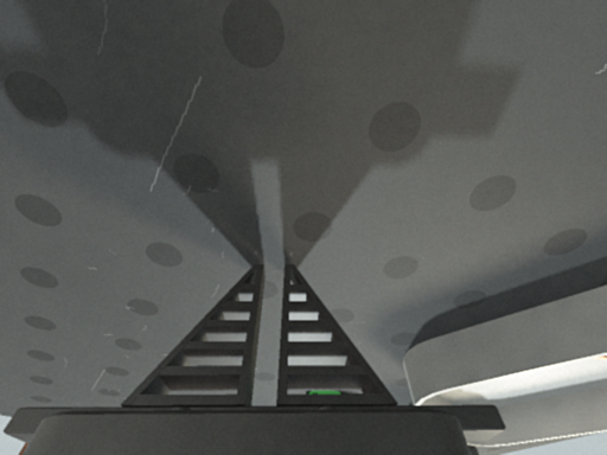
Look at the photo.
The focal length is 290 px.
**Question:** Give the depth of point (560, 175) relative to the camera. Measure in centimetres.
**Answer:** 9.3 centimetres.

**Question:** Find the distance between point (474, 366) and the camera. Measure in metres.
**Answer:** 0.143 metres.

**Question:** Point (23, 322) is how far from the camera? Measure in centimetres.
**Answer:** 15.4 centimetres.

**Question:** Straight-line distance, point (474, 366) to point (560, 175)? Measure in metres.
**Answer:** 0.099 metres.

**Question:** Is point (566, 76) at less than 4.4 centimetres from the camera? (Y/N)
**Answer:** N.

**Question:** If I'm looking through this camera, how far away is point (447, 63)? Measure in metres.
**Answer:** 0.072 metres.

